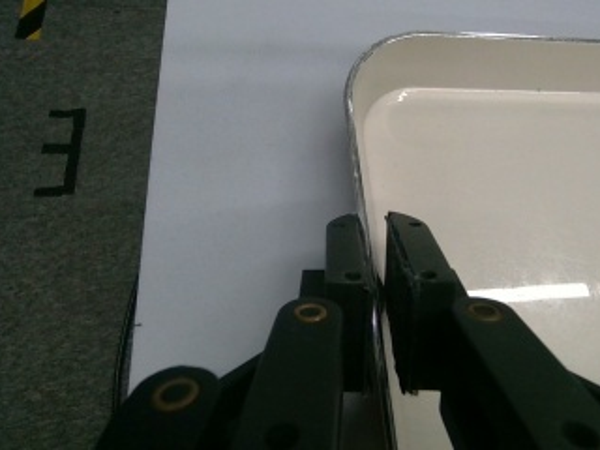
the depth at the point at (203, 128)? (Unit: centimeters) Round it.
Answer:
It's 13 centimeters away.
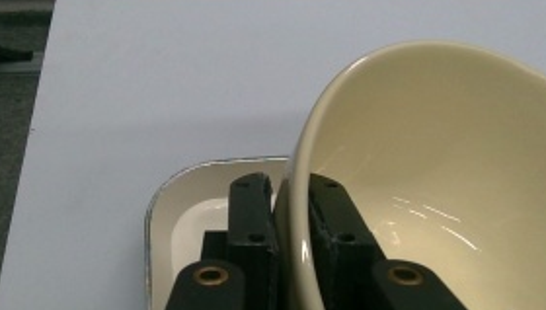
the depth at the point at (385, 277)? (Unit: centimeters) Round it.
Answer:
It's 7 centimeters away.
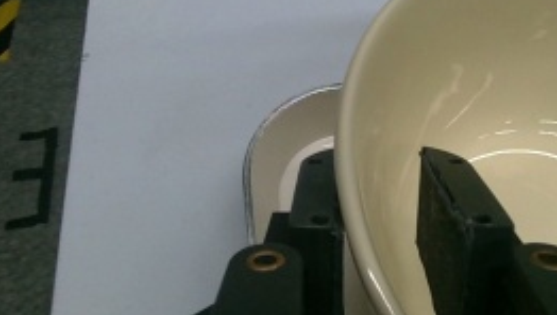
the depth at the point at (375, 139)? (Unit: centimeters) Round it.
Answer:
It's 8 centimeters away.
